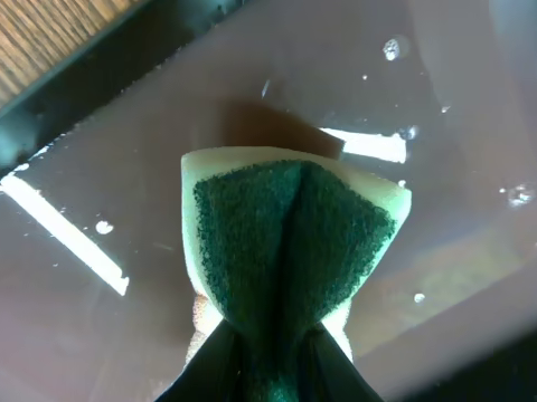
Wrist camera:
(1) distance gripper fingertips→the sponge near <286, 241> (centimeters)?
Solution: 2.7 cm
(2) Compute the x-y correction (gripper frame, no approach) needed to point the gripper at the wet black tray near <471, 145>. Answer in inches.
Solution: right: 2.6 in; up: 1.4 in
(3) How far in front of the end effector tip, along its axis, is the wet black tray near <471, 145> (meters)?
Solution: 0.045 m
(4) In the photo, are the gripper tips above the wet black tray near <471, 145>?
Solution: no
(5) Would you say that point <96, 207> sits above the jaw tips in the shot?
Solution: yes
